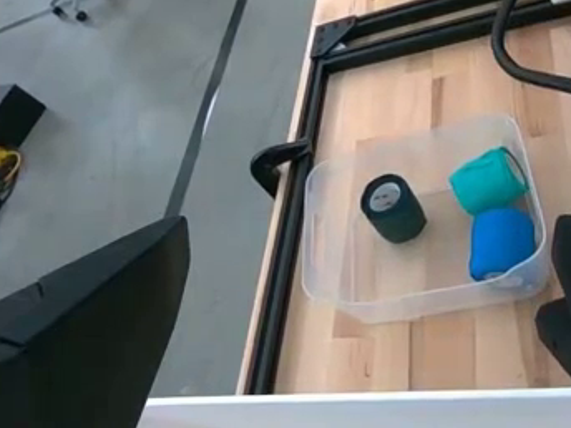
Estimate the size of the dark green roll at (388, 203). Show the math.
Real span ≈ 6.3 cm
Edges: (374, 181), (411, 238)
Apparent span = √((411 − 374)² + (238 − 181)²) = 68 px
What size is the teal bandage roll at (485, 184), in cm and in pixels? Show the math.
Real span ≈ 5.8 cm
Edges: (458, 198), (520, 167)
Apparent span = √((520 − 458)² + (198 − 167)²) = 69 px
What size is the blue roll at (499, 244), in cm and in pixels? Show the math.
Real span ≈ 4.9 cm
Edges: (470, 244), (535, 244)
Apparent span = 535 − 470 = 65 px
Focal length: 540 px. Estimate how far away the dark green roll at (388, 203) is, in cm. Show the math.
Depth = focal length × real span / apparent span = 540 × 6.3 / 68 = 50.0 cm
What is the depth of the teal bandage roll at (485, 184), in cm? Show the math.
Depth = focal length × real span / apparent span = 540 × 5.8 / 69 = 45.4 cm
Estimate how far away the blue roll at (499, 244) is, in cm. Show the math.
Depth = focal length × real span / apparent span = 540 × 4.9 / 65 = 40.7 cm
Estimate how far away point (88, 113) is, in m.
2.840
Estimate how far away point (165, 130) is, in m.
2.419
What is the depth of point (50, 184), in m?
2.623
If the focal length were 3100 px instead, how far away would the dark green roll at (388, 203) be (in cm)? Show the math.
Depth = focal length × real span / apparent span = 3100 × 6.3 / 68 = 287.2 cm
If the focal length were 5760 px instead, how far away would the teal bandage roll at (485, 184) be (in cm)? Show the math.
Depth = focal length × real span / apparent span = 5760 × 5.8 / 69 = 484.2 cm
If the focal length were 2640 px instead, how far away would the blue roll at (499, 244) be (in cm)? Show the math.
Depth = focal length × real span / apparent span = 2640 × 4.9 / 65 = 199.0 cm
